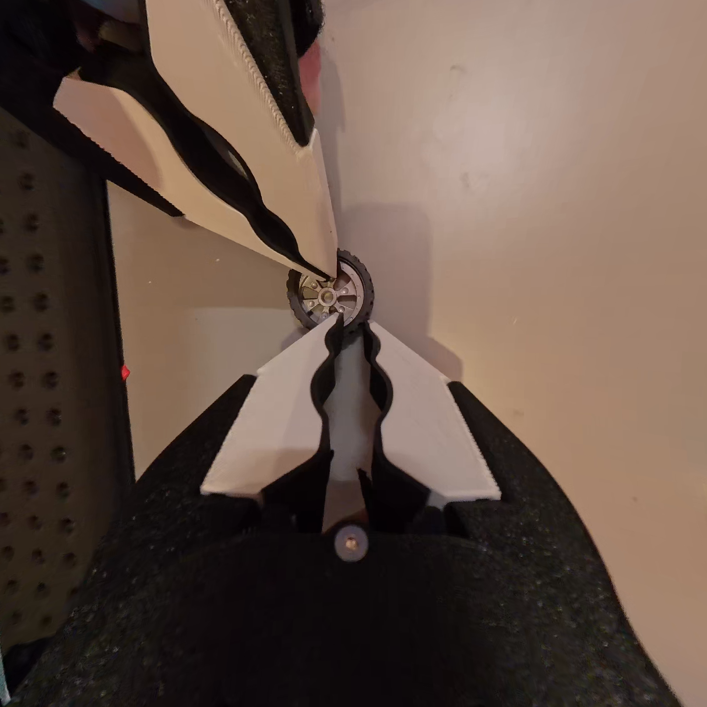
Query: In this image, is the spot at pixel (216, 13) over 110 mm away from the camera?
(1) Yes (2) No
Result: (2) No
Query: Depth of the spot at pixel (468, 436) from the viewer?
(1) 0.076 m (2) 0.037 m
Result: (1) 0.076 m
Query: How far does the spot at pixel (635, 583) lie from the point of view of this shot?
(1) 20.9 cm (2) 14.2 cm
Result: (2) 14.2 cm
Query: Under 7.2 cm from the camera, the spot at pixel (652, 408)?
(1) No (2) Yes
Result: (1) No
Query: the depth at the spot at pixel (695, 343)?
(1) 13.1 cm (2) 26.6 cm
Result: (1) 13.1 cm
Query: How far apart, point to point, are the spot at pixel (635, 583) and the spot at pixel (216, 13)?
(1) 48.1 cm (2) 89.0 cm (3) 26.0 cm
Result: (3) 26.0 cm
